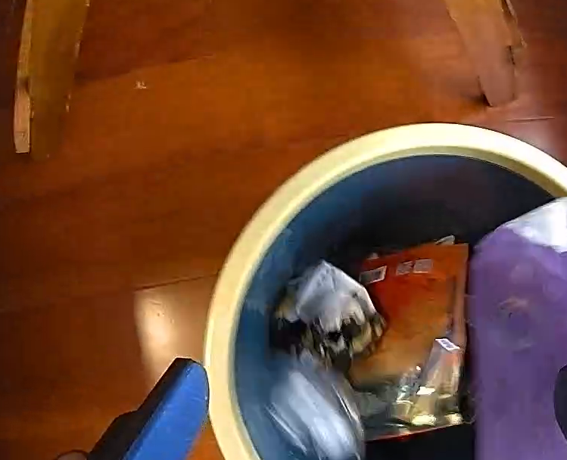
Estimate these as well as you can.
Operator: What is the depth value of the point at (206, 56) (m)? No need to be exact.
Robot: Roughly 0.48 meters.
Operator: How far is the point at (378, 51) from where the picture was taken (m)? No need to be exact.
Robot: Roughly 0.48 meters.
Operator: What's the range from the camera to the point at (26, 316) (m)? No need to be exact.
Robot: Roughly 0.46 meters.
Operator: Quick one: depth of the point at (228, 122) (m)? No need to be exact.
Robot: Roughly 0.48 meters.
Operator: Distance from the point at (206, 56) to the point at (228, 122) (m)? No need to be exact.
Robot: Roughly 0.08 meters.
